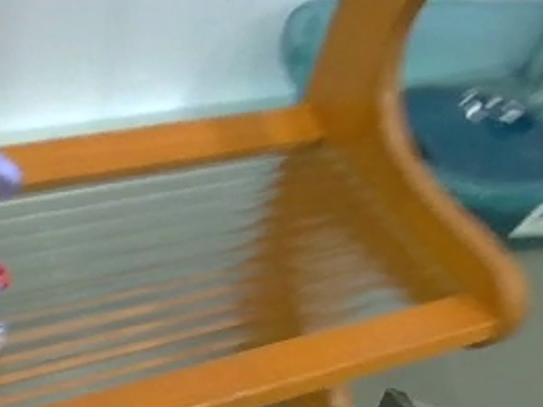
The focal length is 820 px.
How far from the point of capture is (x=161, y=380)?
10.35 inches

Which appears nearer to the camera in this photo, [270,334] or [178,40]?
[270,334]

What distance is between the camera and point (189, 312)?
0.979ft

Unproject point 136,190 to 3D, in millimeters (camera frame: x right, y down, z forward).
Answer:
(-57, -5, 344)

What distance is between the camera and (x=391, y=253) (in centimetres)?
36.0

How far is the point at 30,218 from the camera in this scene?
1.025ft

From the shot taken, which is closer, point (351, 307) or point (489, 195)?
point (351, 307)

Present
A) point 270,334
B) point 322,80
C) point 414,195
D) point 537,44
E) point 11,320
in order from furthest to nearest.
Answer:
point 537,44, point 322,80, point 414,195, point 270,334, point 11,320

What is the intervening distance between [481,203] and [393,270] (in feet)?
0.703

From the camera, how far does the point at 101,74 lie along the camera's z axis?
2.085 ft

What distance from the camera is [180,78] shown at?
684 mm

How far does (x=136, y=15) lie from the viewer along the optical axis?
0.622 m

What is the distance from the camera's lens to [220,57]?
2.280 ft

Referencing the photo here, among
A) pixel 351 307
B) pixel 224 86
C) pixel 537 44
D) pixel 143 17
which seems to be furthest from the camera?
pixel 537 44

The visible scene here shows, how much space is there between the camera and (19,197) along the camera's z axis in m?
0.319

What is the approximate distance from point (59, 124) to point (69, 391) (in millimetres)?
404

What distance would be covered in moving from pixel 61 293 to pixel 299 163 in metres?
0.143

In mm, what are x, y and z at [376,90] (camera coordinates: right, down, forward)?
(43, -47, 371)

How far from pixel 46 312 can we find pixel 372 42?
18.2 centimetres

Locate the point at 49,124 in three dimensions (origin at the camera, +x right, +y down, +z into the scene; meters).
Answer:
(-0.171, -0.062, 0.622)

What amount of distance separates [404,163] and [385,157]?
1.0 cm

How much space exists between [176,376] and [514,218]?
0.390 m

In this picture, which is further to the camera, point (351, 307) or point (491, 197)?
point (491, 197)
